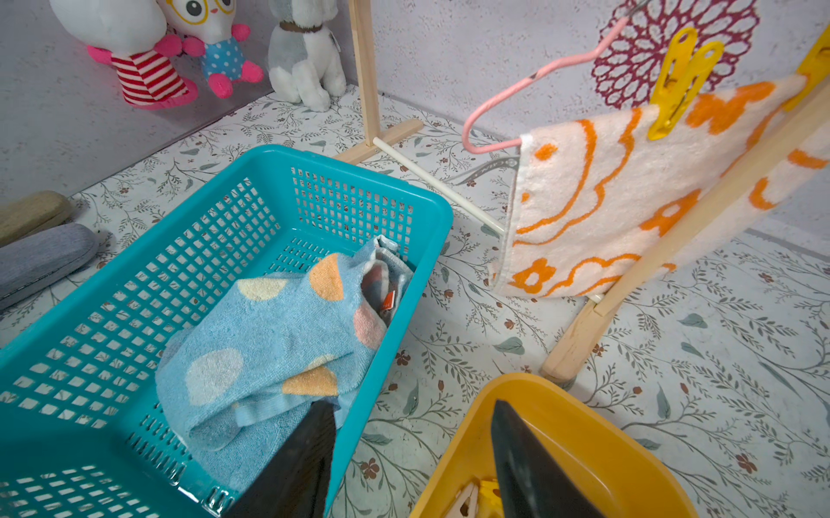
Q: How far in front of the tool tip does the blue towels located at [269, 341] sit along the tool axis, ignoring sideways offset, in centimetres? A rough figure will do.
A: About 13 centimetres
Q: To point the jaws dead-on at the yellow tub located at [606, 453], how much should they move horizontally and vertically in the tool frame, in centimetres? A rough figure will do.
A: Right: 16 centimetres, then down: 15 centimetres
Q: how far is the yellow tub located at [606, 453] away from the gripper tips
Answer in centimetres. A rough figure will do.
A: About 23 centimetres
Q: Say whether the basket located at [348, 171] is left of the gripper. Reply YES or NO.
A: YES
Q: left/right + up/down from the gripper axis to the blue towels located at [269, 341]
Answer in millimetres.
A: Left: 125 millimetres, then down: 88 millimetres
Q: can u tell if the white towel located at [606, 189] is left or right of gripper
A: Right
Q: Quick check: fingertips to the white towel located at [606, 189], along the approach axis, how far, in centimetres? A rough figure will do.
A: About 16 centimetres
